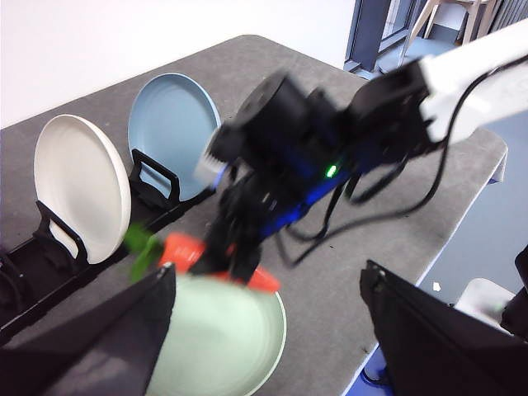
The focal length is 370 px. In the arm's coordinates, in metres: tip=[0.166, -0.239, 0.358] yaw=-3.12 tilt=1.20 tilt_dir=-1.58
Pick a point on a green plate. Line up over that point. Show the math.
Green plate: at (223, 346)
Where the gripper would land: below the image
Error right in the image ≈ -0.039 m
Error up in the image ≈ 0.143 m
Image right, in the arm's axes = (cos(yaw), sin(yaw)) = (cos(-3.12), sin(-3.12)) = (-1.000, -0.022)
Image up, in the arm's axes = (-sin(yaw), cos(yaw)) = (0.022, -1.000)
Move = error right × image right + error up × image up = -0.039 × (-1.000, -0.022) + 0.143 × (0.022, -1.000) = (0.042, -0.142) m
Goal = tip + move = (0.166, -0.239) + (0.042, -0.142) = (0.208, -0.381) m
Distance to move = √(0.042² + (-0.142)²) = 0.148 m
Lined up before the move (within 0.02 m)? 0.148 ≥ 0.02, so no
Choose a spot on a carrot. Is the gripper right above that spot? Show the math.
Carrot: at (182, 251)
Where the gripper would land: below the image
Error right in the image ≈ -0.076 m
Error up in the image ≈ 0.161 m
Image right, in the arm's axes = (cos(yaw), sin(yaw)) = (cos(-3.12), sin(-3.12)) = (-1.000, -0.022)
Image up, in the arm's axes = (-sin(yaw), cos(yaw)) = (0.022, -1.000)
Move = error right × image right + error up × image up = -0.076 × (-1.000, -0.022) + 0.161 × (0.022, -1.000) = (0.080, -0.159) m
Goal = tip + move = (0.166, -0.239) + (0.080, -0.159) = (0.246, -0.398) m
Distance to move = √(0.080² + (-0.159)²) = 0.178 m
Lined up (within 0.02 m)? 0.178 ≥ 0.02, so no
